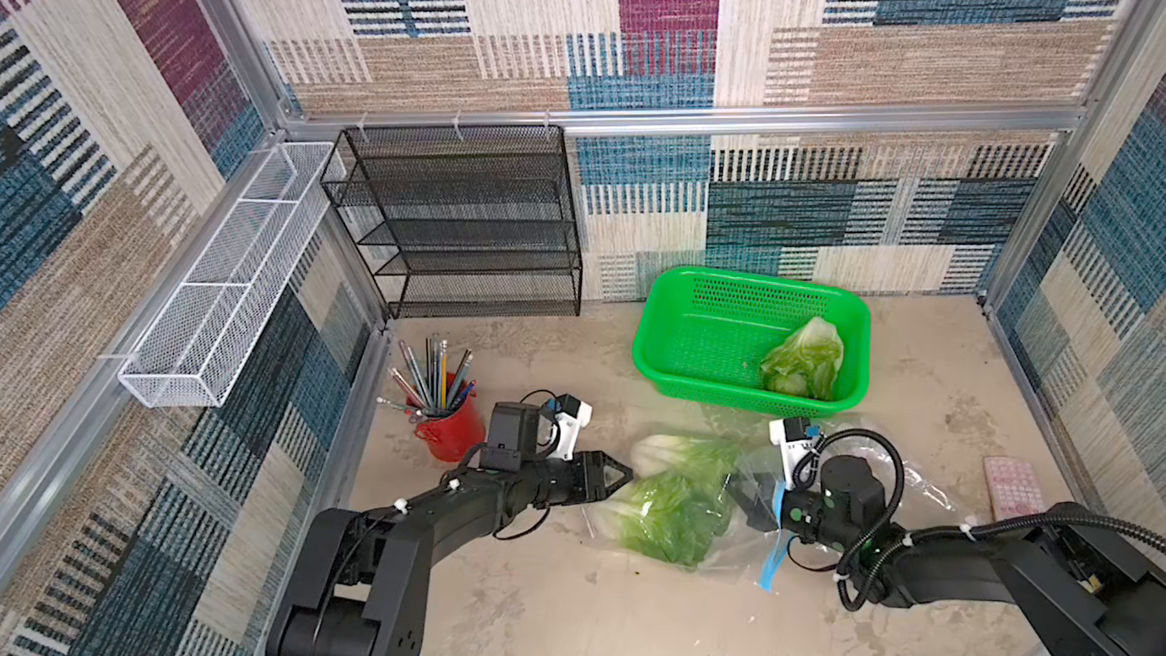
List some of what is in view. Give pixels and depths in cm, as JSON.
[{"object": "black wire mesh shelf", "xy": [449, 219], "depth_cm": 110.8}, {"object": "white wire mesh tray", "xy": [199, 344], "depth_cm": 72.1}]
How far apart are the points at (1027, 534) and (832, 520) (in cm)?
23.4
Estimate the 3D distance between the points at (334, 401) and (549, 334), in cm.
38.6
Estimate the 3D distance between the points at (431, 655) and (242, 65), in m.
0.822
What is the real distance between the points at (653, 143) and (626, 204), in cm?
12.7
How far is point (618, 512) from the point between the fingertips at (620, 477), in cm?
6.6
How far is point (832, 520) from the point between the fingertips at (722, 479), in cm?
18.5
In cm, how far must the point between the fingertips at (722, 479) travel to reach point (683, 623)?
19.6
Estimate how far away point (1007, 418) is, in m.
1.073
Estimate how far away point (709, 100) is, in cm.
95.2
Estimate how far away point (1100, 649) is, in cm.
44.8
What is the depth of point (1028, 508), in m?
0.942
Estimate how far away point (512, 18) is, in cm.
84.5
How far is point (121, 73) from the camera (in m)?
0.675
